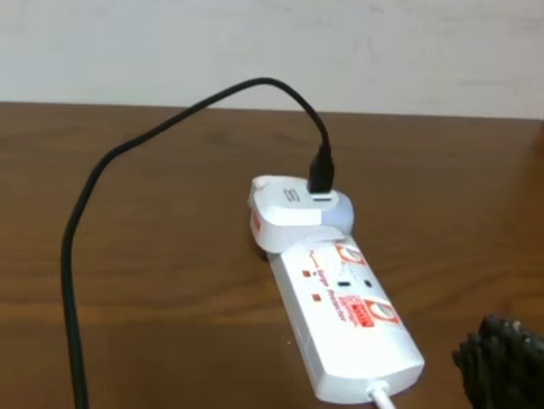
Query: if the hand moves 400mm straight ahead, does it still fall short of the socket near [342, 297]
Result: No
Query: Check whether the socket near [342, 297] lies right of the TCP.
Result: Yes
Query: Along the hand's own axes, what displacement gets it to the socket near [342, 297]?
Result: 83mm right, 120mm down, 182mm forward
